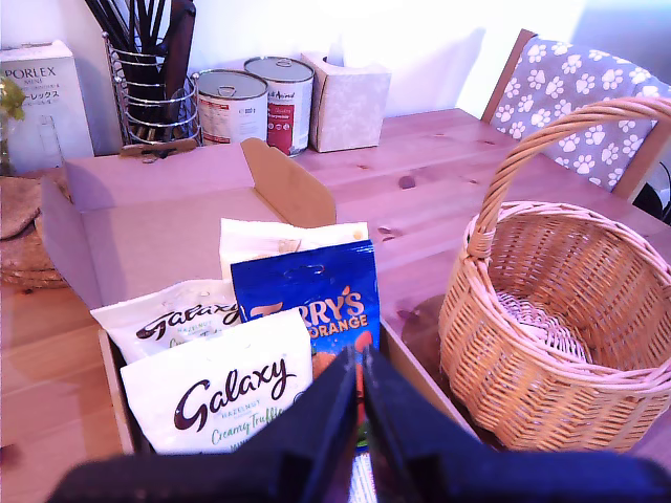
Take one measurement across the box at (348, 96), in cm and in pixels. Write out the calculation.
True size ≈ 12.6 cm
Endpoints: (346, 67), (354, 148)
Size in the image = sqrt((354 - 346)^2 + (148 - 67)^2) = 81 px
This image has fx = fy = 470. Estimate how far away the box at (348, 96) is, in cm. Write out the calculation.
Distance from the camera = focal length * true size / size in the image = 470 * 12.6 / 81 = 73.1 cm
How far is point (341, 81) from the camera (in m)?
0.692
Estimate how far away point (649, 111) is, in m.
0.288
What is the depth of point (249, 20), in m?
0.669
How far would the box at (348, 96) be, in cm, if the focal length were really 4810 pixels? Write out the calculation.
Distance from the camera = focal length * true size / size in the image = 4810 * 12.6 / 81 = 748.2 cm
